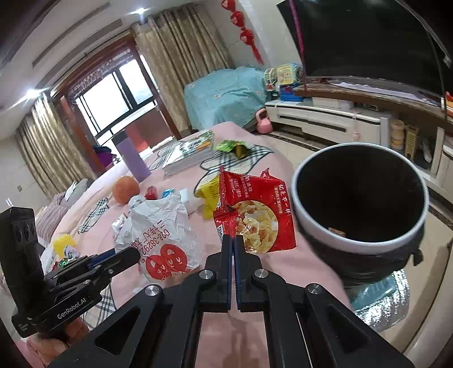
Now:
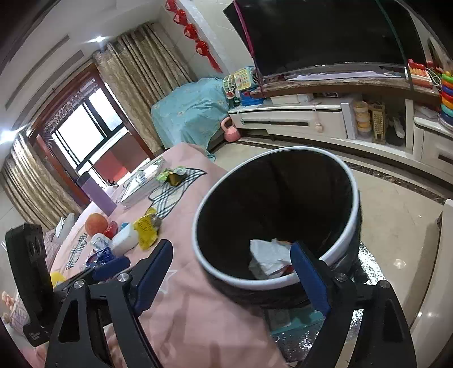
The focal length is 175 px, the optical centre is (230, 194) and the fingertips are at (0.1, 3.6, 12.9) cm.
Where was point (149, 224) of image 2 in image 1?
[219, 191]
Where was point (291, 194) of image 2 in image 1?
[356, 186]
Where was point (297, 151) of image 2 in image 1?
[373, 148]
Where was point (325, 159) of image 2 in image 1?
[397, 160]
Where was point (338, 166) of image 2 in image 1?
[408, 167]
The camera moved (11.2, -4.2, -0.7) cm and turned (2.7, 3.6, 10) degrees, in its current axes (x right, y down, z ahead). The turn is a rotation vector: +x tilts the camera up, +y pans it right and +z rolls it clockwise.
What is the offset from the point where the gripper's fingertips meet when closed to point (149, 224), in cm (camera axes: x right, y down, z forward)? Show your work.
Match in image 1: (219, 191)
Lens distortion: too large to triangulate
Depth by eye ≈ 28.0 cm
Right of the camera ≈ -14.1 cm
Down from the camera ≈ 5.3 cm
From the fingertips = (right, down, depth) - fingertips = (-14.1, 5.3, 28.0) - (0.1, 3.6, 12.9) = (-14.2, 1.7, 15.1) cm
Between the fingers? no
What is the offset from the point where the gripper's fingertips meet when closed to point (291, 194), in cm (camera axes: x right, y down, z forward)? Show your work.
Match in image 1: (356, 186)
Lens distortion: too large to triangulate
Depth by eye ≈ 28.9 cm
Right of the camera ≈ 10.6 cm
Down from the camera ≈ 0.0 cm
From the fingertips = (right, down, depth) - fingertips = (10.6, 0.0, 28.9) - (0.1, 3.6, 12.9) = (10.5, -3.6, 16.0) cm
Between the fingers? no
